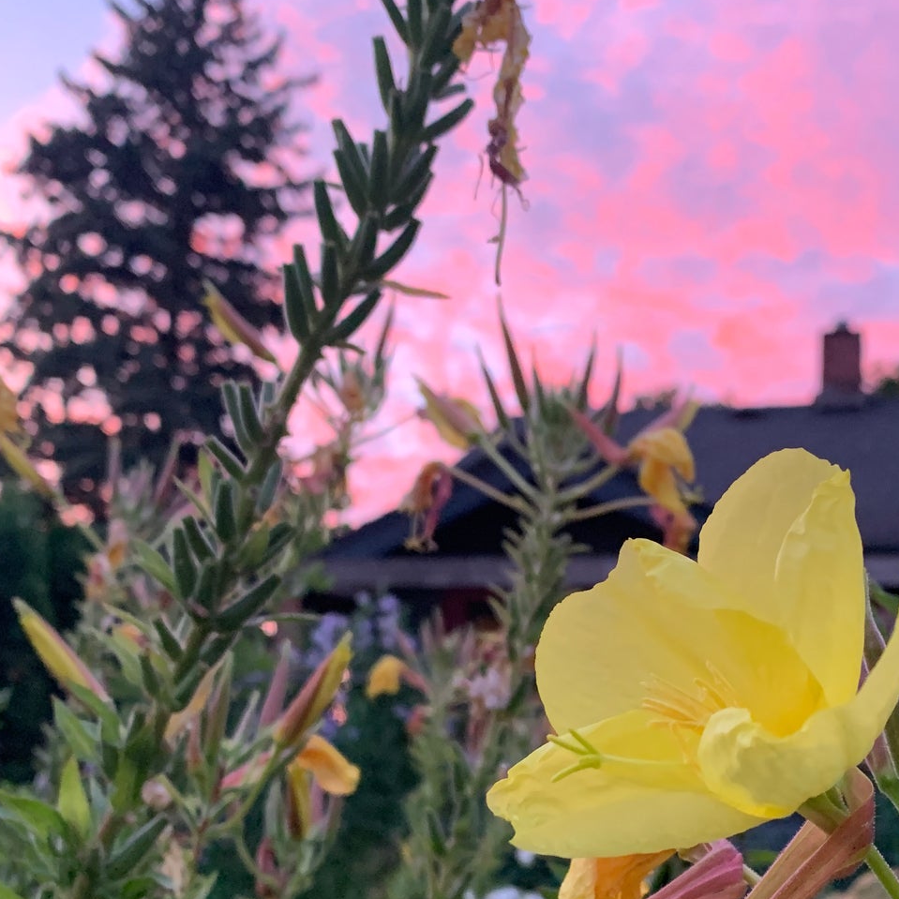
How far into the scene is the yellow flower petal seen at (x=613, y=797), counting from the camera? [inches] 9.5
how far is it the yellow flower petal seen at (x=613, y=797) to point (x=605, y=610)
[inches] 1.3
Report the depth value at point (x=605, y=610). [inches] 10.2
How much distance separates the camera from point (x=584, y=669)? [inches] 10.3
